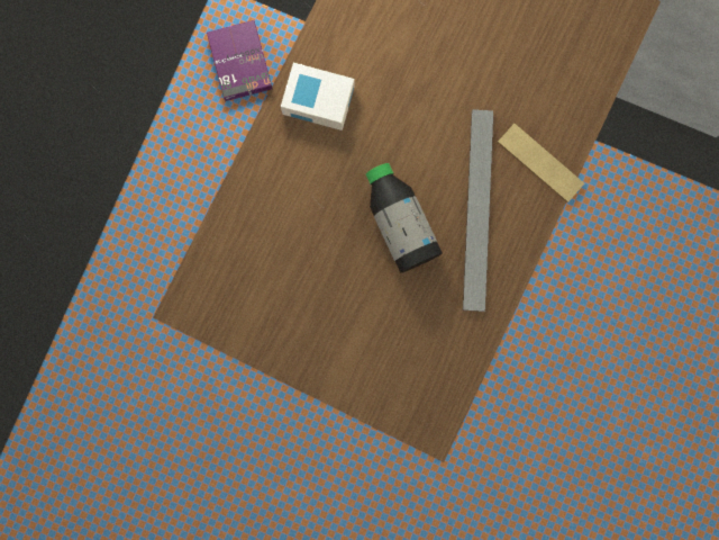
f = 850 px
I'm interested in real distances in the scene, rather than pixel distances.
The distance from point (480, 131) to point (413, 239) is 165 mm.
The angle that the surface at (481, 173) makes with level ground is 0 deg.
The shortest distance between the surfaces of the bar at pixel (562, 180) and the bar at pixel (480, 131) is 7 mm.
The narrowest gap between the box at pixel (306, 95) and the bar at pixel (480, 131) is 143 mm.
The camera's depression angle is 84 deg.
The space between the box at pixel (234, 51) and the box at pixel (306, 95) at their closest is 20 mm.
